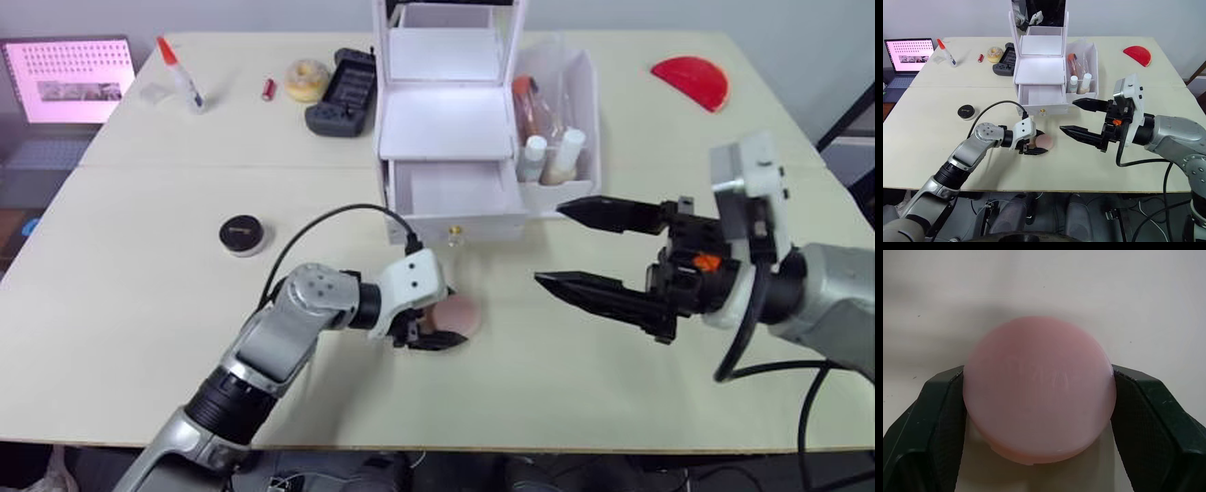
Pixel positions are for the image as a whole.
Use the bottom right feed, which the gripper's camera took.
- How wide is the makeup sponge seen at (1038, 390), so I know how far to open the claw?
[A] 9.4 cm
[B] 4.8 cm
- [B]
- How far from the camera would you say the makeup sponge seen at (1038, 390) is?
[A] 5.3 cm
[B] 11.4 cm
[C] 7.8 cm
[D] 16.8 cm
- [C]
